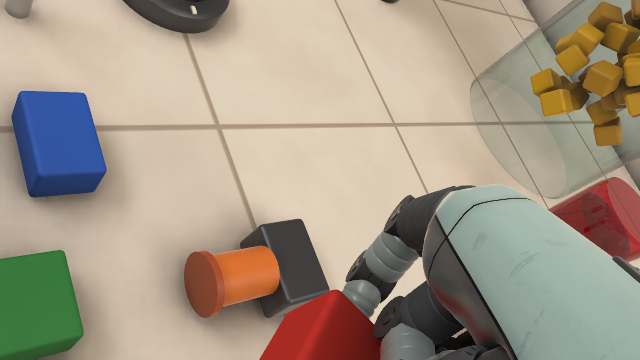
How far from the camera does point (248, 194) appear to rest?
43.0 centimetres

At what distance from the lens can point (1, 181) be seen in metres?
0.327

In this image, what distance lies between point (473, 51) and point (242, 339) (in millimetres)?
590

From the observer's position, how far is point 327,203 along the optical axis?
475 mm

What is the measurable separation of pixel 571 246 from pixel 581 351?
0.030 metres

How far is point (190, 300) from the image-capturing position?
0.355 metres

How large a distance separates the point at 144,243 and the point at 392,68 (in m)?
0.390

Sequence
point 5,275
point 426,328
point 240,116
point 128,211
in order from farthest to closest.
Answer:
point 240,116
point 128,211
point 5,275
point 426,328

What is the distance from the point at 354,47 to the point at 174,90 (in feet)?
0.827

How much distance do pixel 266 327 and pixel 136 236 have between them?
0.356 feet

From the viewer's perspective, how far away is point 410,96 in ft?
2.095

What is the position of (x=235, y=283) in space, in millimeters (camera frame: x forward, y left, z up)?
(342, 53, -65)

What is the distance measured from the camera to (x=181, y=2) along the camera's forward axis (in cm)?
46.0

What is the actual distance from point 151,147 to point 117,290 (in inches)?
4.40

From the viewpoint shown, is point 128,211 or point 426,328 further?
point 128,211

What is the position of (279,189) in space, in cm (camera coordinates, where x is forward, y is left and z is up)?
(45.1, 3.3, -0.8)

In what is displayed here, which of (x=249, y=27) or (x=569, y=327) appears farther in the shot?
(x=249, y=27)

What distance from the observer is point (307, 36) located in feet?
1.898

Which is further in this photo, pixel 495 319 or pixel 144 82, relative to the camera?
pixel 144 82

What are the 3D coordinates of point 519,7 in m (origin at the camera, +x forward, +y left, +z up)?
(1.004, -0.366, 0.317)

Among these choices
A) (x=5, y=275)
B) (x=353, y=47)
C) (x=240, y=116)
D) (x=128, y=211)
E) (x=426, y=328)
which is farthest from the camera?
(x=353, y=47)

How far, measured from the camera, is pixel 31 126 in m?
0.323

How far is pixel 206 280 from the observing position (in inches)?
13.30
